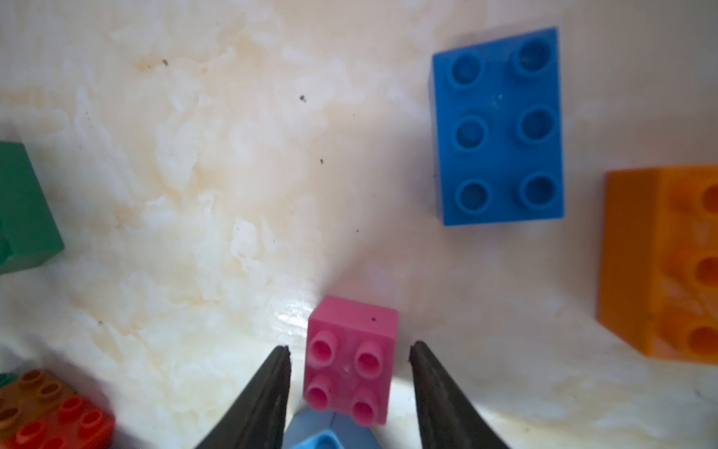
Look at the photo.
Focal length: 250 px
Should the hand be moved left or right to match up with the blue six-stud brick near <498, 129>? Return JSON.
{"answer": "right"}
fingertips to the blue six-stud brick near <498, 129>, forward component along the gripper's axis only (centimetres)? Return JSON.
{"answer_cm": 1.3}
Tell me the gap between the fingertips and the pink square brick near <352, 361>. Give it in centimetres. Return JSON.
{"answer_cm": 0.7}
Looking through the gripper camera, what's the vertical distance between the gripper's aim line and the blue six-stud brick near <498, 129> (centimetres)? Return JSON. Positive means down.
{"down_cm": -7.7}
